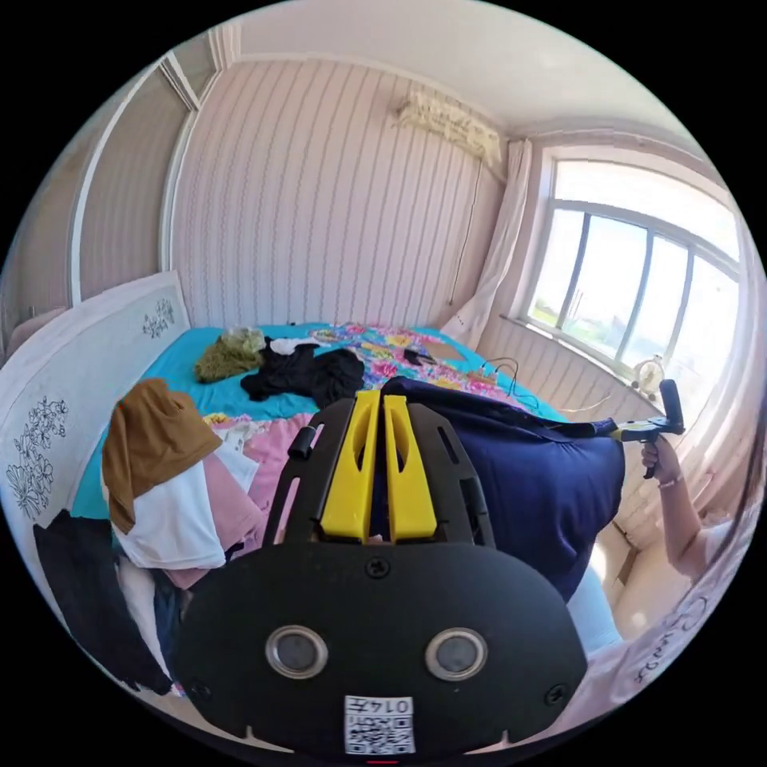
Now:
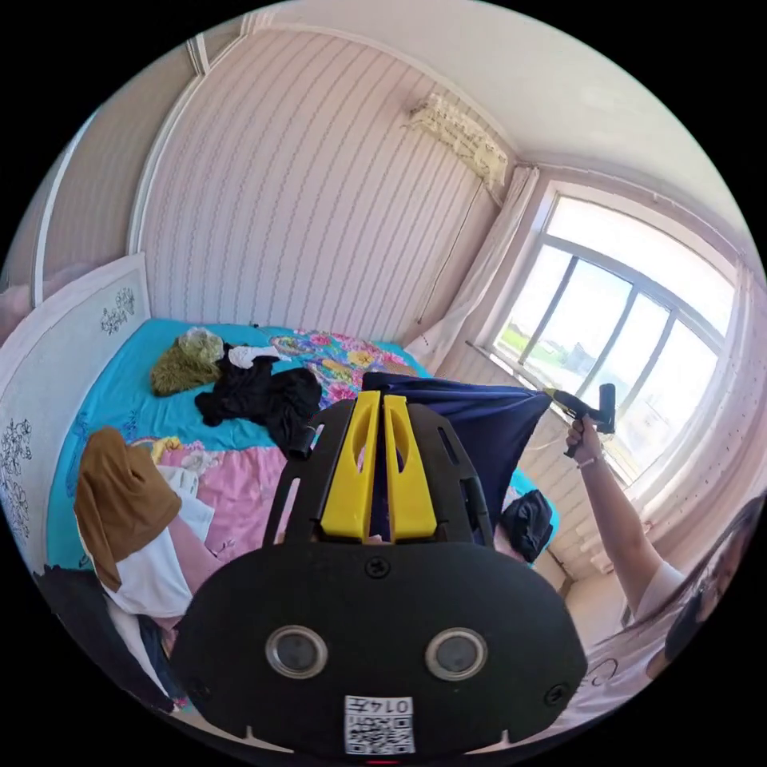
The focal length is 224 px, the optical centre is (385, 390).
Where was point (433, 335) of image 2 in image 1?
[467, 314]
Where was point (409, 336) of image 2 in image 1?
[443, 318]
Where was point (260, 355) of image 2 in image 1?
[301, 344]
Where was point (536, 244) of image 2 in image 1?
[548, 210]
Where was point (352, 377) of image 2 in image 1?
[393, 355]
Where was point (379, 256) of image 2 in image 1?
[400, 245]
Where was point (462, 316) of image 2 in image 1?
[492, 291]
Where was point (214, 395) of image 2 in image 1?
[259, 376]
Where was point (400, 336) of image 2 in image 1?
[434, 319]
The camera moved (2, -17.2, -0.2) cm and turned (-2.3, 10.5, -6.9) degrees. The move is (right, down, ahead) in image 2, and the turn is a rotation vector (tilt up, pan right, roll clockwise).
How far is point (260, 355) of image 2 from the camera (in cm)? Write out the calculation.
In image 1: (301, 344)
Lens distortion: too large to triangulate
Depth by eye: about 100.1 cm
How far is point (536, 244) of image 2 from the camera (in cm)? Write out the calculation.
In image 1: (548, 210)
Lens distortion: too large to triangulate
Depth by eye: about 143.2 cm
